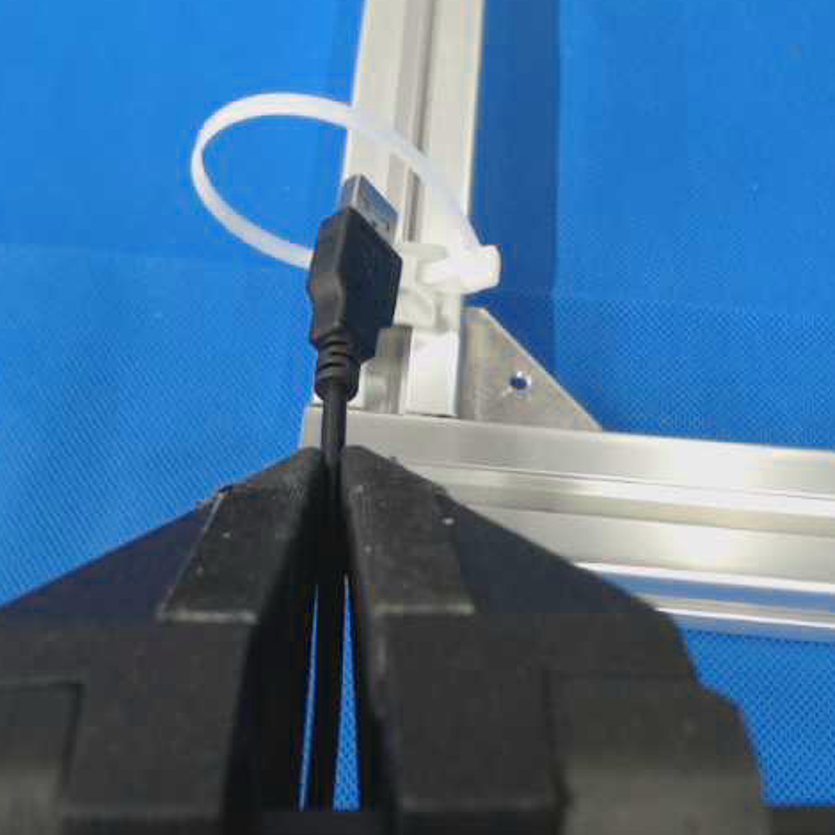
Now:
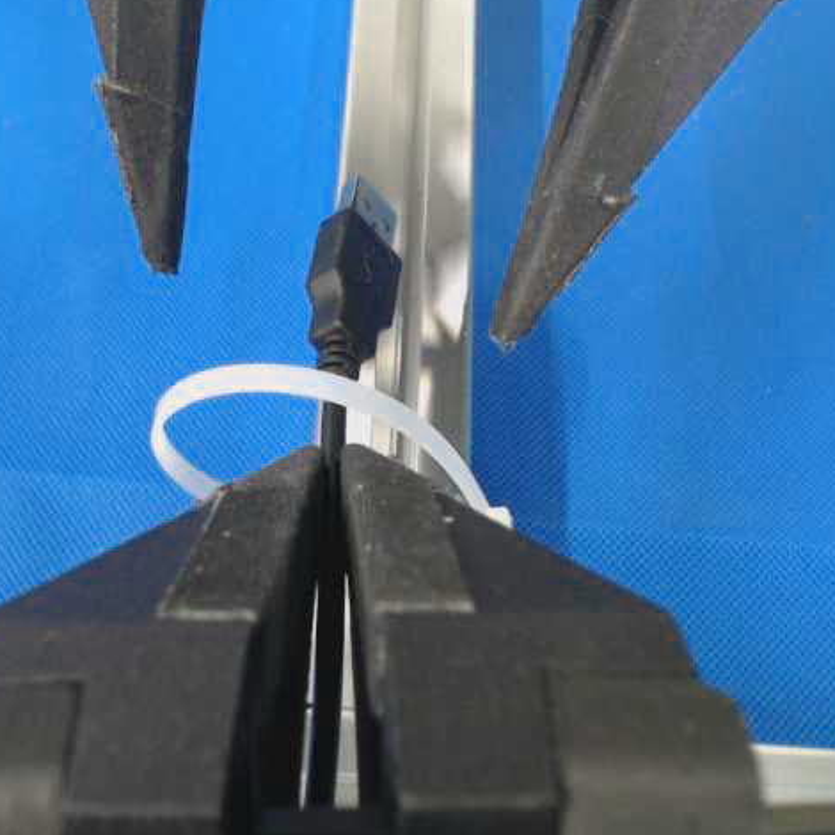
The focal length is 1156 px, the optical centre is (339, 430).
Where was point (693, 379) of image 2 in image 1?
[688, 177]
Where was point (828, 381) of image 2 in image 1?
[813, 178]
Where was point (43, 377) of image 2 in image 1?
[114, 179]
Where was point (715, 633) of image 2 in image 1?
[693, 383]
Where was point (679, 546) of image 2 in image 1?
[665, 313]
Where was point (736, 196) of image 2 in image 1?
[738, 23]
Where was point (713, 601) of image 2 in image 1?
[693, 357]
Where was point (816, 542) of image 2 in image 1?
[790, 311]
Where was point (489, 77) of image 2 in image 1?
out of view
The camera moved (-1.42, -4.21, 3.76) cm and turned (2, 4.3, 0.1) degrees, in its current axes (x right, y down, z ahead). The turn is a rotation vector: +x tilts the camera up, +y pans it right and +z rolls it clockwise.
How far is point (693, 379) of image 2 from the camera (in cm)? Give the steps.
Match in image 1: (688, 177)
Lens distortion: small
Without the rotation = (688, 177) rotated by (-2, -4.3, -0.1) degrees = (593, 223)
Parallax in y = 223 - 379 = -156 px
Pixels from centre = 223 - 430 = -207 px
Depth = (focal length × move down - pixels from centre × move ahead) / parallax = (1156 × (-4.21) - (-207) × 3.76) / (-156) = (-4866.76 - (-778.32)) / (-156) = -4088.44 / (-156) = 26.2 cm
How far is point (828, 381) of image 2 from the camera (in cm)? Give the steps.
Match in image 1: (813, 178)
Lens distortion: small
Without the rotation = (813, 178) rotated by (-2, -4.3, -0.1) degrees = (711, 225)
Parallax in y = 225 - 381 = -156 px
Pixels from centre = 225 - 430 = -205 px
Depth = (focal length × move down - pixels from centre × move ahead) / parallax = (1156 × (-4.21) - (-205) × 3.76) / (-156) = (-4866.76 - (-770.8)) / (-156) = -4095.96 / (-156) = 26.3 cm
